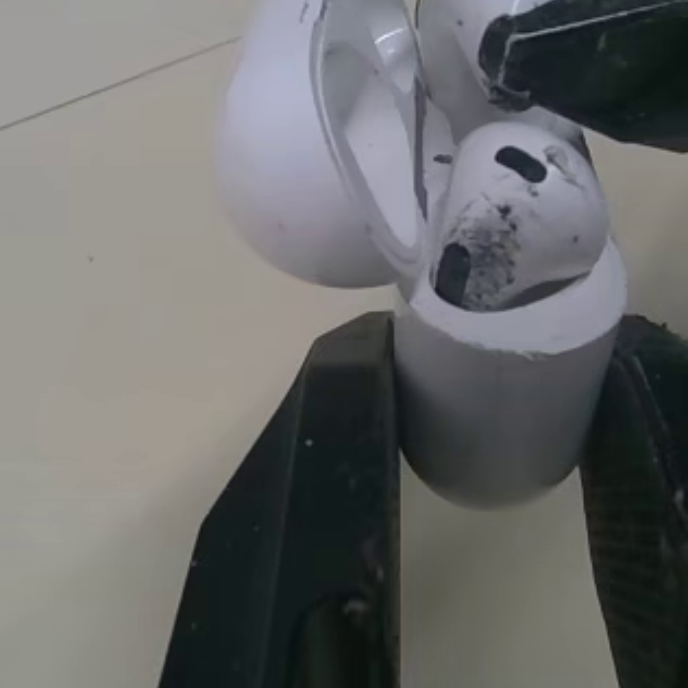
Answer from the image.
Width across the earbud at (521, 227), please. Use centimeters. 1.4
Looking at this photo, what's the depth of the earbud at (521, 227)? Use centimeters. 7.0
